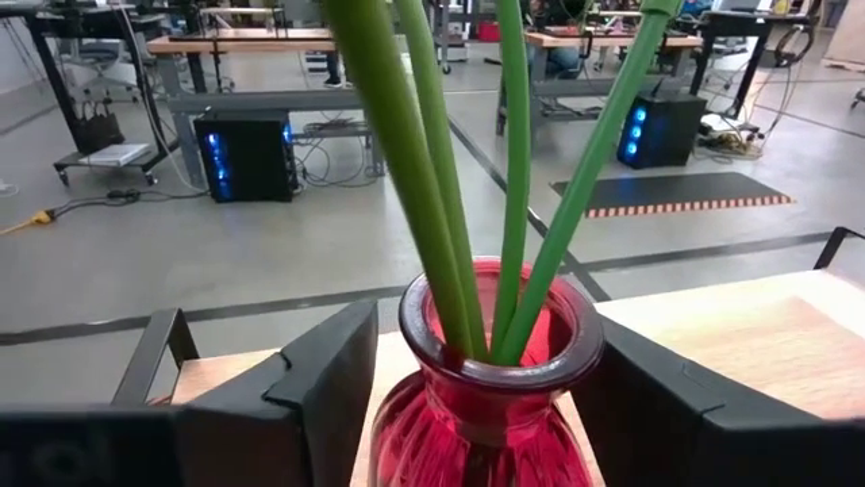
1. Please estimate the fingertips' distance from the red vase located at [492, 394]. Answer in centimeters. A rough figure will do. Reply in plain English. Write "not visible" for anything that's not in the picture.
4 centimetres.
